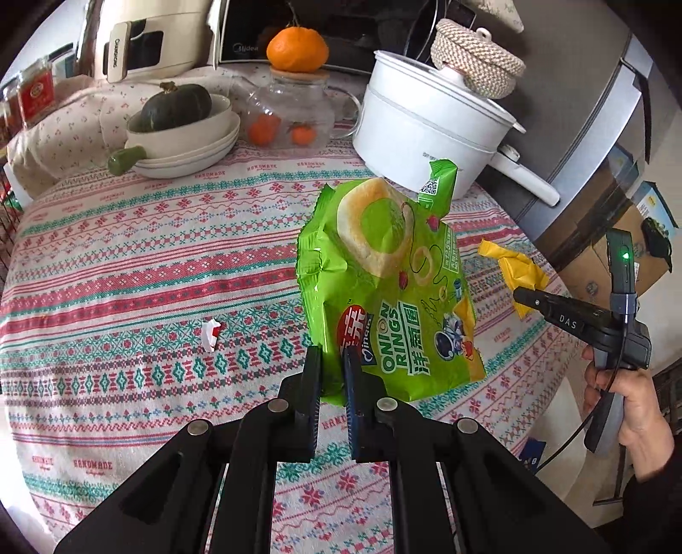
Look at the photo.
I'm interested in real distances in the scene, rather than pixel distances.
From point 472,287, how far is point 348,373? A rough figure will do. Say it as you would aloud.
Two hundred fifty millimetres.
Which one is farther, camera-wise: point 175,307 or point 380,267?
Point 175,307.
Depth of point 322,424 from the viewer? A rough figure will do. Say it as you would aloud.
One hundred sixty-nine millimetres.
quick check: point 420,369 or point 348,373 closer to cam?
Point 348,373.
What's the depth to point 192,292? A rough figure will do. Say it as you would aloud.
One hundred ninety-eight millimetres.
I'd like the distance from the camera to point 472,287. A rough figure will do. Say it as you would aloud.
Two hundred eighty-four millimetres.
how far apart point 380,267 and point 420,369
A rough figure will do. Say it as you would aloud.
Sixty-one millimetres.
